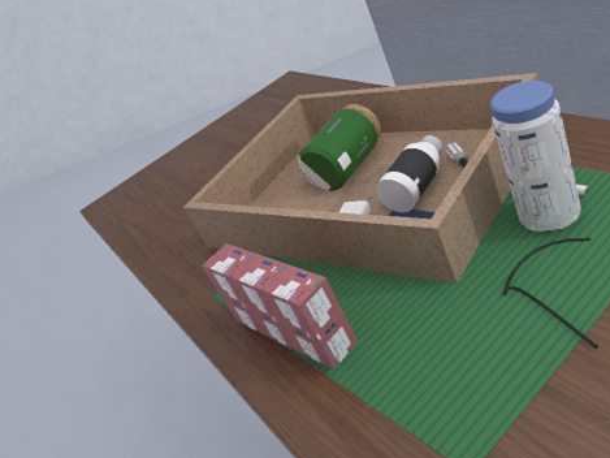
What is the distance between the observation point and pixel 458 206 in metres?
0.642

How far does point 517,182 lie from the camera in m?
0.630

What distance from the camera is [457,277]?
65.1 centimetres

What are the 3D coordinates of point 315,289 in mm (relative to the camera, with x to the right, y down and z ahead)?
(10, 57, 587)

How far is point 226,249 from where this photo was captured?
703 mm

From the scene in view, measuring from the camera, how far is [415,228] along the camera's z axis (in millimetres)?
629

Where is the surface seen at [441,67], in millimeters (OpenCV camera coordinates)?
(306, -363, 1383)

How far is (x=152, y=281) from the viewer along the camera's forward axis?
89.8cm

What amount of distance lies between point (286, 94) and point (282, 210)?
578 millimetres

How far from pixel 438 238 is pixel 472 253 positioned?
74mm

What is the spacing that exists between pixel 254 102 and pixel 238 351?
736mm

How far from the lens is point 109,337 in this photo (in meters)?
2.140

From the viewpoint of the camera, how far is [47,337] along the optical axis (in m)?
2.303

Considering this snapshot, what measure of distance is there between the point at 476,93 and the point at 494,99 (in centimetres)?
23.1

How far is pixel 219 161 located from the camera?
3.739 feet

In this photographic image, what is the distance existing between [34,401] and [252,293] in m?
1.686

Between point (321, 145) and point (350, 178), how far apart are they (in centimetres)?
7.8

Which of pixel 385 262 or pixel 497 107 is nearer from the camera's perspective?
pixel 497 107

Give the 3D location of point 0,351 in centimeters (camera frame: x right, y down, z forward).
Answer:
(-116.1, 46.8, 235.6)
